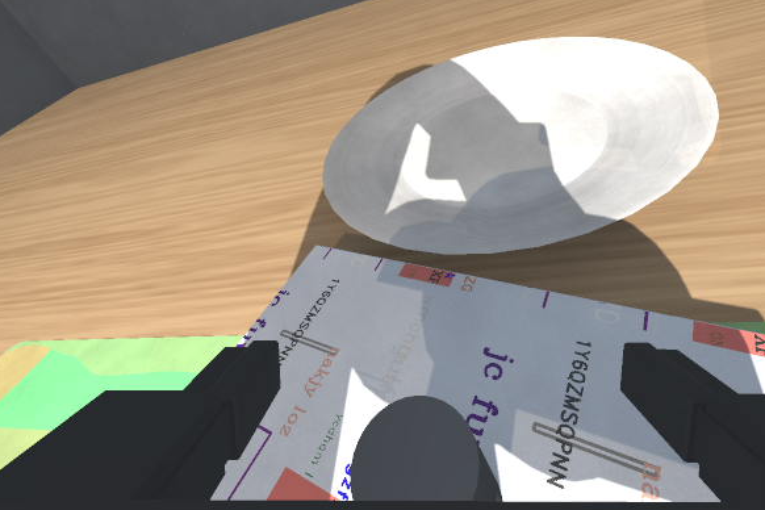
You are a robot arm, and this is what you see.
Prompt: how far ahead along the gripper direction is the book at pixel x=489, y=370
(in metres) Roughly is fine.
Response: About 0.03 m.

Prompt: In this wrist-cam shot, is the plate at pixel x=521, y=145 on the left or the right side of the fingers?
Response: Right.

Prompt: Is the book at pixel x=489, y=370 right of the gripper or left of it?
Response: Right.

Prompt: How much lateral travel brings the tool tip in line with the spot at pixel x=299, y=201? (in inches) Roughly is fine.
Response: Left by 4 in.

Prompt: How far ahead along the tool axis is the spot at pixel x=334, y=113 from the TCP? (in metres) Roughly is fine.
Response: About 0.30 m.

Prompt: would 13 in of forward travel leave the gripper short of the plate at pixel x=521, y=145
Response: No.

